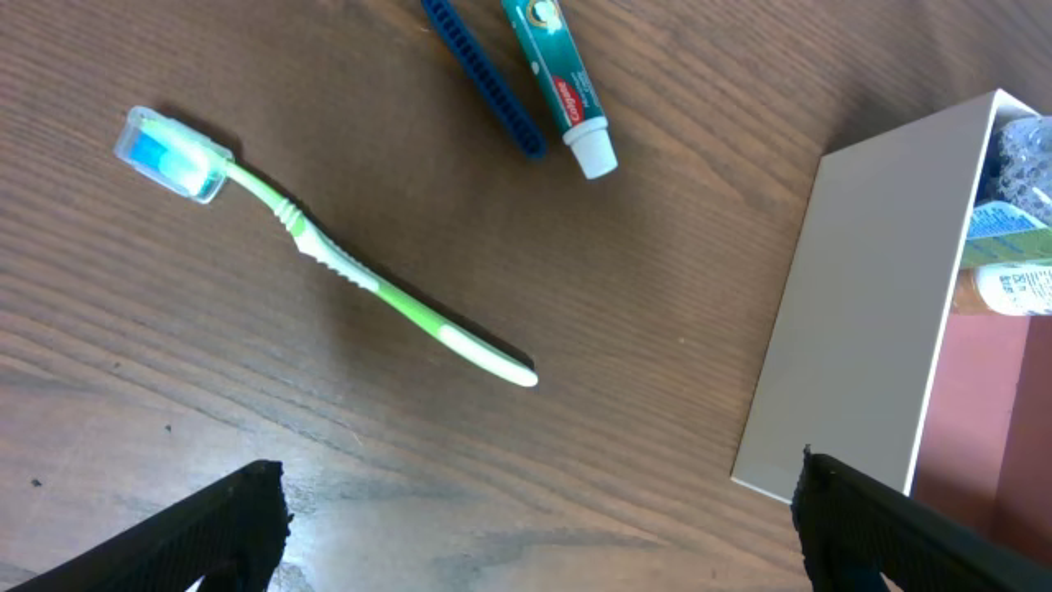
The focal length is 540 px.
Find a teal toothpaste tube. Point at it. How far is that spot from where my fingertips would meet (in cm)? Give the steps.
Where the fingertips would meet: at (525, 486), depth ~ 9.5 cm
Teal toothpaste tube: at (597, 148), depth ~ 24.4 cm
Ahead = object depth - fingertip depth = 24.4 - 9.5 = 14.9 cm
Right of the fingertips ~ 3.1 cm
Down from the fingertips ~ -10.2 cm
Straight-line distance = sqrt(ahead**2 + right**2 + down**2) = sqrt(14.9**2 + 3.1**2 + (-10.2)**2) = 18.3 cm
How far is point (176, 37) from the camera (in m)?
0.213
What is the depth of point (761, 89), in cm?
29.6
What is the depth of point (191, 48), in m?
0.214
